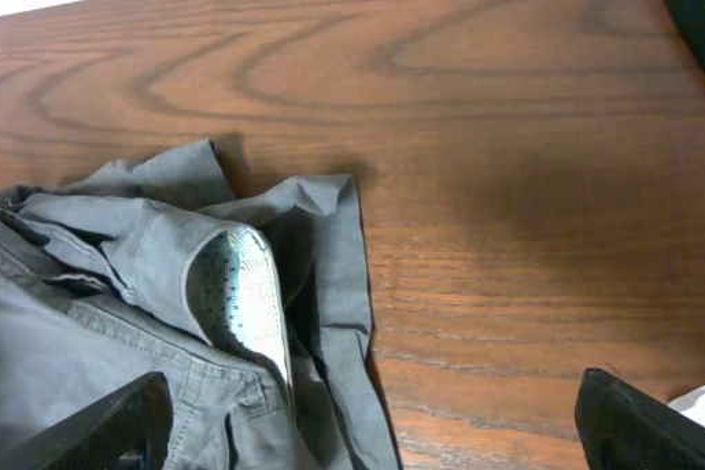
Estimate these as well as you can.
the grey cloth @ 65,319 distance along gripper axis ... 0.153 meters
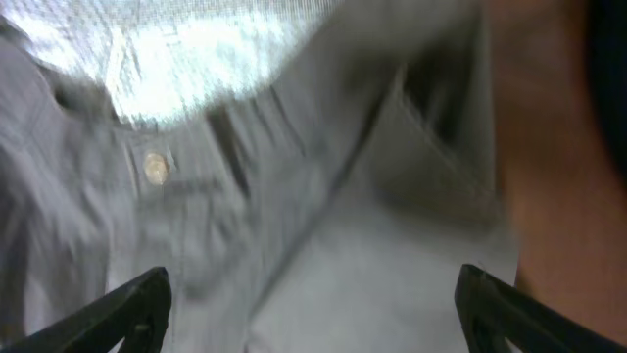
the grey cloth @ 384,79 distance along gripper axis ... 0.115 meters
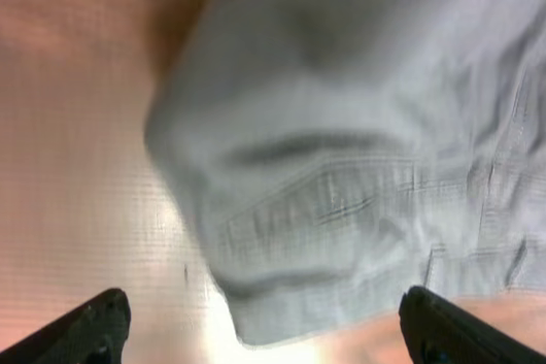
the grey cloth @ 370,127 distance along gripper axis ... 0.135 meters
